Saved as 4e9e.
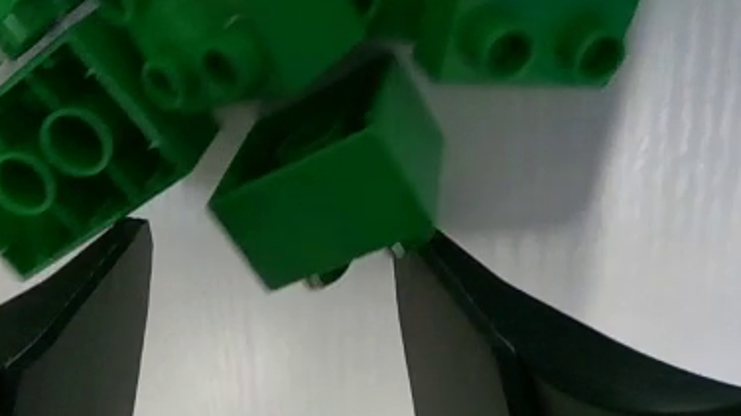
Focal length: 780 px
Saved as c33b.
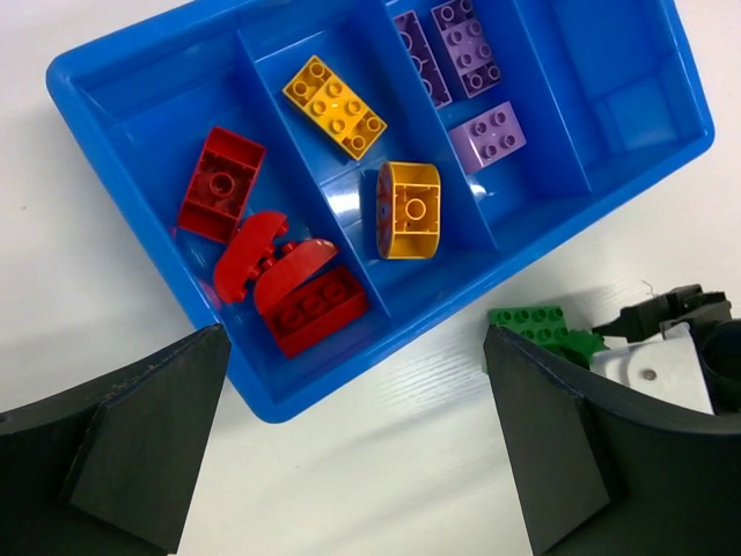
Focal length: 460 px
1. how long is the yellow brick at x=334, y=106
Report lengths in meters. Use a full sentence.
Judging from the image, the yellow brick at x=334, y=106 is about 0.064 m long.
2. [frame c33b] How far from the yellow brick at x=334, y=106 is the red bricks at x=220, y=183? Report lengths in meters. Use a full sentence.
Going straight from the red bricks at x=220, y=183 to the yellow brick at x=334, y=106 covers 0.087 m.
